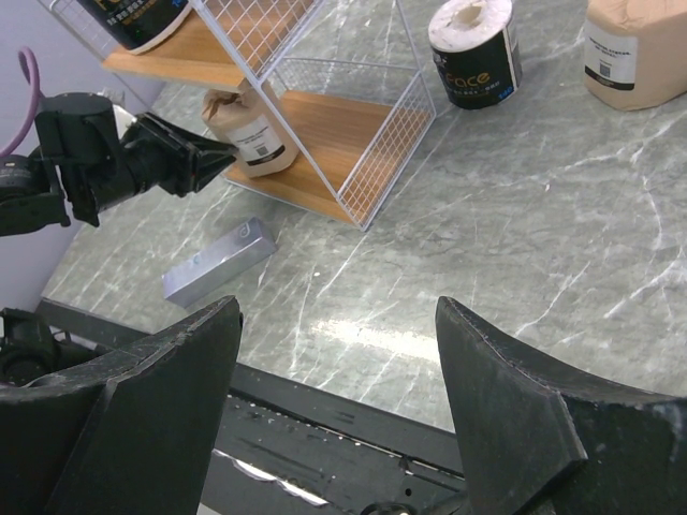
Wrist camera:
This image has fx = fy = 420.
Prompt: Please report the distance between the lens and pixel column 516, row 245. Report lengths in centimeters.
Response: 45.4

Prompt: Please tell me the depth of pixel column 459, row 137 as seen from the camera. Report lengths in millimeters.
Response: 549

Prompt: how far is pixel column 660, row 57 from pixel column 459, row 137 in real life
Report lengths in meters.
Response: 0.218

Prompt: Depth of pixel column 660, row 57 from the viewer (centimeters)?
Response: 40.7

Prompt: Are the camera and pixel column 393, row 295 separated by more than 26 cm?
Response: Yes

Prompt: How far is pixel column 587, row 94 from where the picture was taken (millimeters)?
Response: 500

